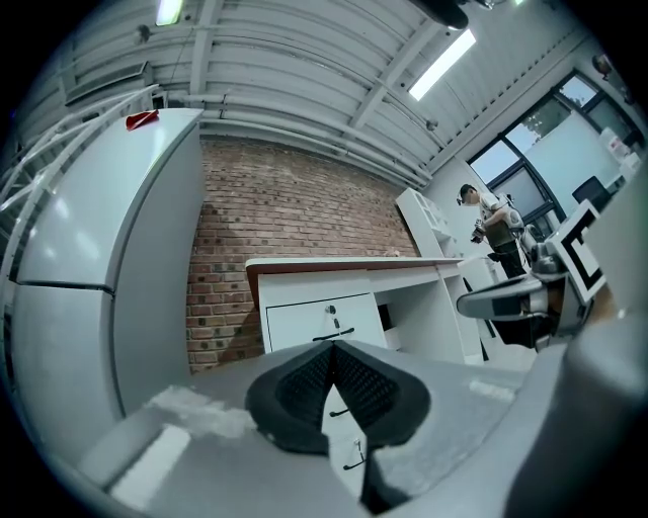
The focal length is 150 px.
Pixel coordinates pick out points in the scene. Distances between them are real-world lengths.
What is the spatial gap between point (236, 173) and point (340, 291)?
4.354 feet

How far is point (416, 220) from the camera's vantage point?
166.7cm

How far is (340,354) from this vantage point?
0.094 metres

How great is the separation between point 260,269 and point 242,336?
0.600m

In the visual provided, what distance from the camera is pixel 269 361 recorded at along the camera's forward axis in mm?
72

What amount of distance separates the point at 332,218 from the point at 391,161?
159.8cm

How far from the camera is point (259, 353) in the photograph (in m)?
0.691

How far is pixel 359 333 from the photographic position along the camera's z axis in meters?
0.388

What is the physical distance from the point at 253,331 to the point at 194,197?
0.801m

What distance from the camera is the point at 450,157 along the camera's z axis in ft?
6.510

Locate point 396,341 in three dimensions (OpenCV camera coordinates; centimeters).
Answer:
(45.6, 52.1, 89.8)

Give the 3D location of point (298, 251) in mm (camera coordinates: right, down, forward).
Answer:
(-201, -80, 1039)

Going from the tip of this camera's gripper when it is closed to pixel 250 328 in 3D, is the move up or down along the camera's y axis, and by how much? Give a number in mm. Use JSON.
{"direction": "down", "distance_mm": 294}

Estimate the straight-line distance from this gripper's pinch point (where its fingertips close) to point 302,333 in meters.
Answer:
0.255

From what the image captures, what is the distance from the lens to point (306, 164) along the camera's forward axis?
1493mm

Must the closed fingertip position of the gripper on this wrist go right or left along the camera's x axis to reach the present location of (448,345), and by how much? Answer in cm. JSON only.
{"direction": "right", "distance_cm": 62.7}

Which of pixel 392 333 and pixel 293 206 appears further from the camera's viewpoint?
pixel 293 206

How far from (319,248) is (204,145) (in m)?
1.560

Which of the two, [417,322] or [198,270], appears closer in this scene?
[198,270]

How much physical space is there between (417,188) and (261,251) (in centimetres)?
316.2

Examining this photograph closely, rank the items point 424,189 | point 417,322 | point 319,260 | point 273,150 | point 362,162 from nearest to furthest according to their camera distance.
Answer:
point 319,260, point 417,322, point 273,150, point 362,162, point 424,189

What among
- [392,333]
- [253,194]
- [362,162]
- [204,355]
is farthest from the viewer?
[362,162]

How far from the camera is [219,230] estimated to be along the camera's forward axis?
84.8 centimetres

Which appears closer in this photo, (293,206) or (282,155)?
(293,206)

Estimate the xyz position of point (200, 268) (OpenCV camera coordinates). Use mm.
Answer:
(-713, 32, 720)

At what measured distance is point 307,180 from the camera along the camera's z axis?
54.54 inches

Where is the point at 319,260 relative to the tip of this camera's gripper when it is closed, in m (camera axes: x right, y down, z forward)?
(-0.026, -0.059, 0.243)
